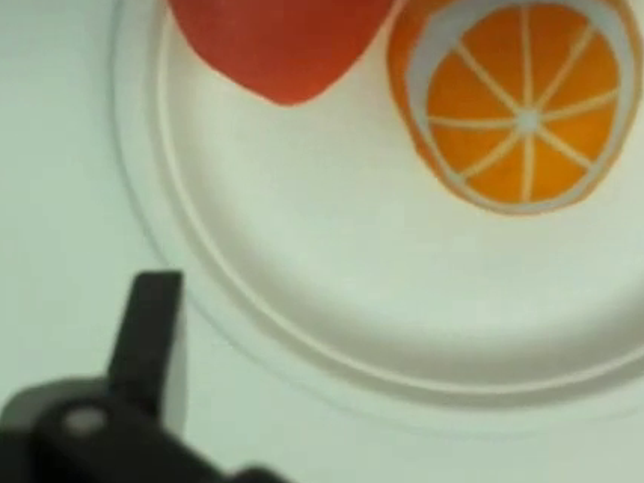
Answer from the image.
Could you estimate how far the orange near 525,109 is from the camera? Use centimeters.
=> Approximately 22.8 cm.
Find the real distance, not the image one, between the orange near 525,109 and point 445,230. Use centimeters.
=> Approximately 6.8 cm.
Estimate depth: point 245,325. Use centimeters.
=> Approximately 30.7 cm.
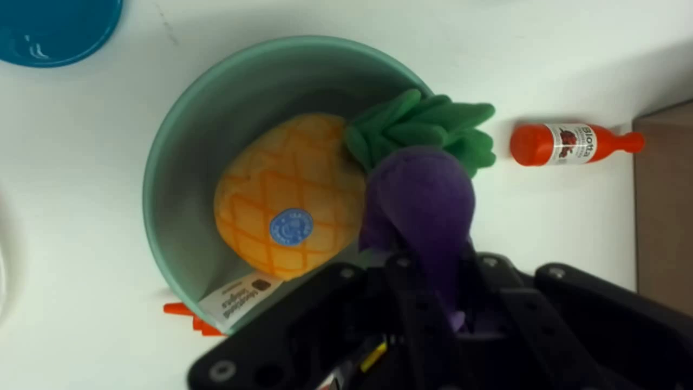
Could you estimate how far the rounded purple plush fruit toy near 425,200 is from the camera? Use centimeters.
=> Approximately 14.2 cm.
Find the real distance, not the image one, between the round mint-green bowl near 187,162 and the rounded purple plush fruit toy near 425,200. Use centimeters.
=> Approximately 12.8 cm.
Estimate depth: the round mint-green bowl near 187,162. Use centimeters.
=> Approximately 20.4 cm.
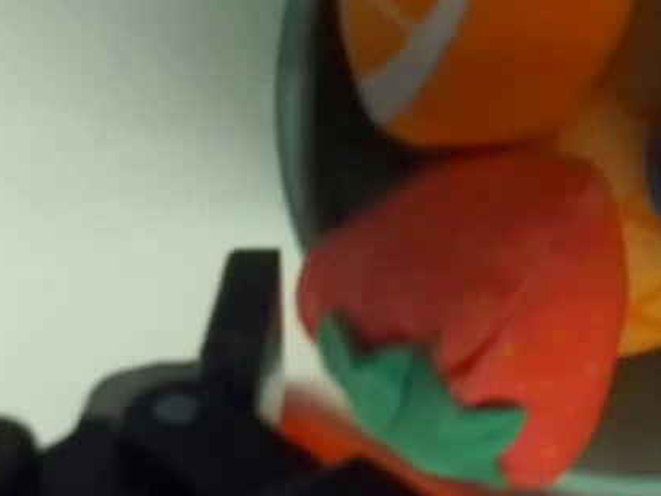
Could you estimate how far the red strawberry near 481,284 is from the camera? Use centimeters.
=> Approximately 16.7 cm.
Find the real distance, not the image one, between the red strawberry near 481,284 and point 301,375. Use centimeters.
=> Approximately 14.4 cm.
Estimate depth: point 8,259. Use centimeters.
=> Approximately 28.0 cm.
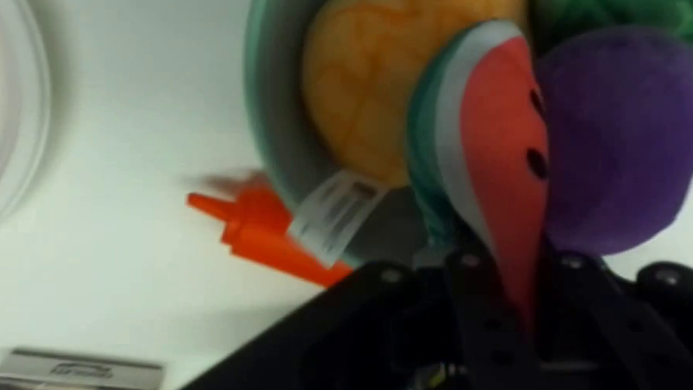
Could you estimate how far the orange pineapple plush near 379,56 is from the camera? Use centimeters.
=> Approximately 18.7 cm.
Find the real distance, not the image one, between point 153,8 and the bowl near 256,64. Use centimeters.
=> Approximately 10.3 cm.
Estimate depth: the bowl near 256,64. Use centimeters.
=> Approximately 18.3 cm.
